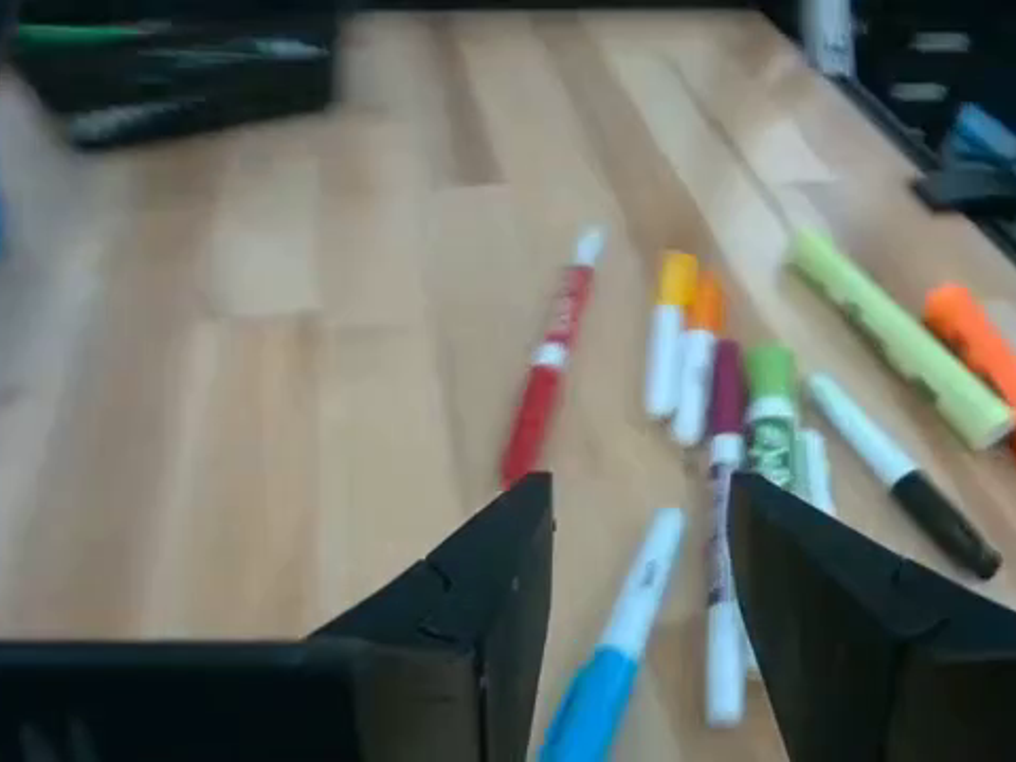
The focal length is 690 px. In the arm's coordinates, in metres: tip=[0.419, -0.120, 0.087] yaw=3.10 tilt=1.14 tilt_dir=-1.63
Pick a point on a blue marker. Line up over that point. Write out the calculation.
Blue marker: pixel (610, 638)
Going straight down, the gripper lands at: (613, 705)
Gap right in the picture ≈ -0.001 m
Gap up in the picture ≈ 0.017 m
Picture right, in the arm's axes = (cos(yaw), sin(yaw)) = (cos(3.10), sin(3.10)) = (-0.999, 0.042)
Picture up, in the arm's axes = (-sin(yaw), cos(yaw)) = (-0.042, -0.999)
Move = gap right × picture right + gap up × picture up = -0.001 × (-0.999, 0.042) + 0.017 × (-0.042, -0.999) = (0.000, -0.017) m
New position = tip + move = (0.419, -0.120) + (0.000, -0.017) = (0.419, -0.137) m
Distance to move = √(0.000² + (-0.017)²) = 0.017 m
Lined up already (within 0.02 m)? 0.017 < 0.02, so yes
